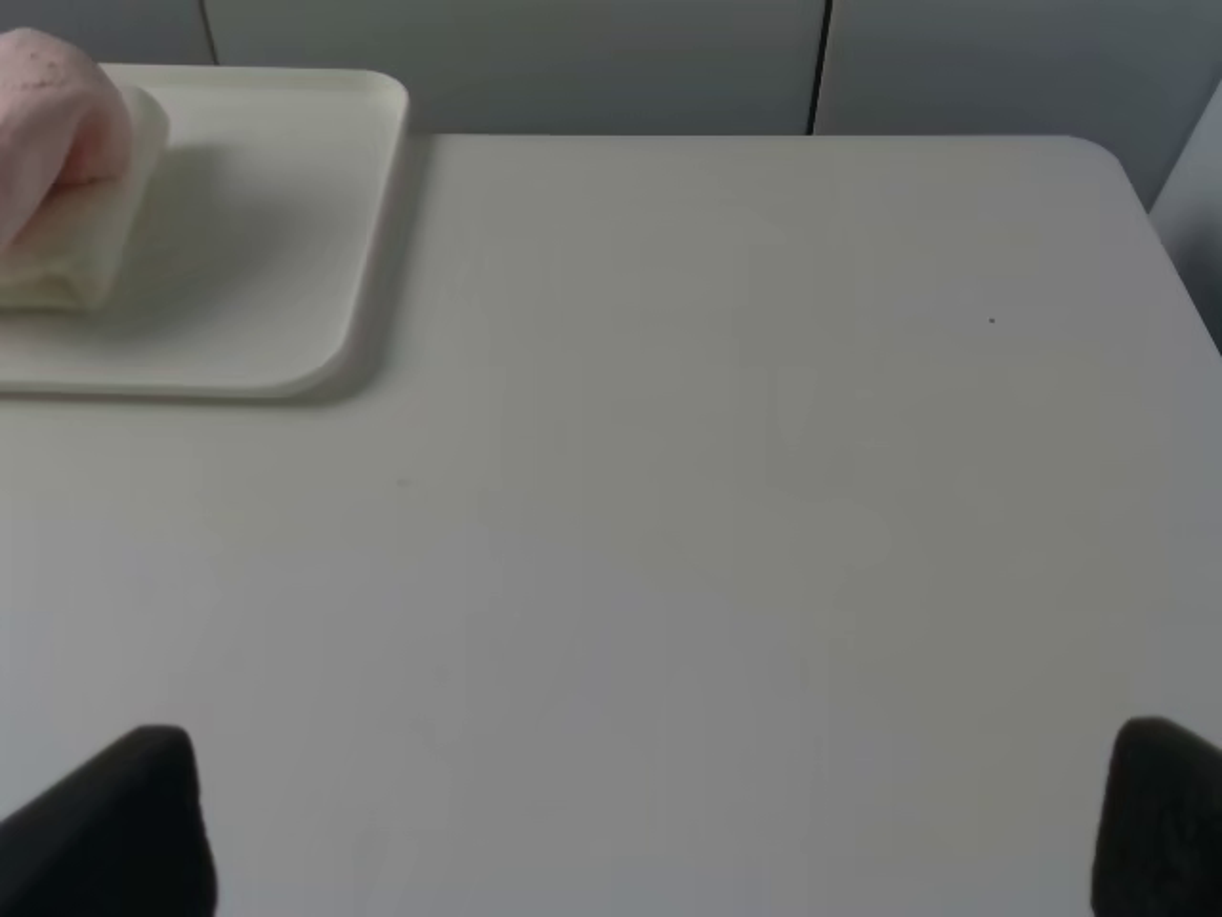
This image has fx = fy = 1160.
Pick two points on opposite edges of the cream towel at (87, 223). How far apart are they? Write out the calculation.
True size: about 11.8 cm
Edges: (28, 309), (165, 113)
Apparent size = sqrt((165 - 28)^2 + (309 - 113)^2) = 239 px
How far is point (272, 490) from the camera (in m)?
0.464
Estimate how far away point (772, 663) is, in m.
0.424
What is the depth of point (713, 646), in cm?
42.8
